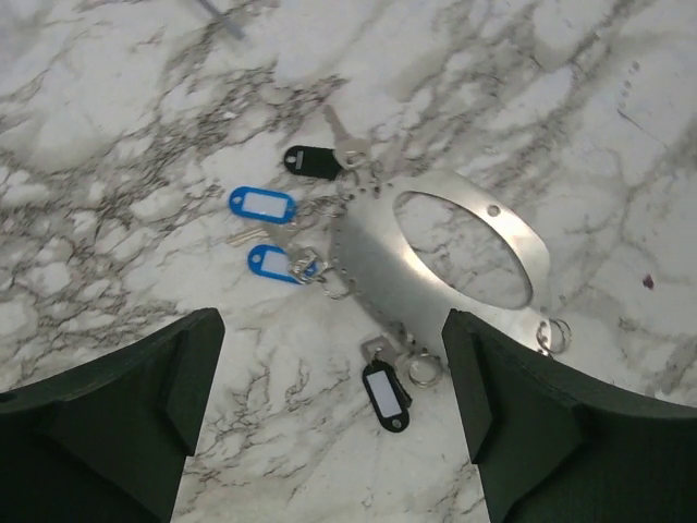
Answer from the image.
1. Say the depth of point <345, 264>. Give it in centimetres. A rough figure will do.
30
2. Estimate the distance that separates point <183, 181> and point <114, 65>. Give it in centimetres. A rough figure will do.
11
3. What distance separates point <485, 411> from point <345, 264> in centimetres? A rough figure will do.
20
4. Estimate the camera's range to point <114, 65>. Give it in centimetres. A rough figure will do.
32
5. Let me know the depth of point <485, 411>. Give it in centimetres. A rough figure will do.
11
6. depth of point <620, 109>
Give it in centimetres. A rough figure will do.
31
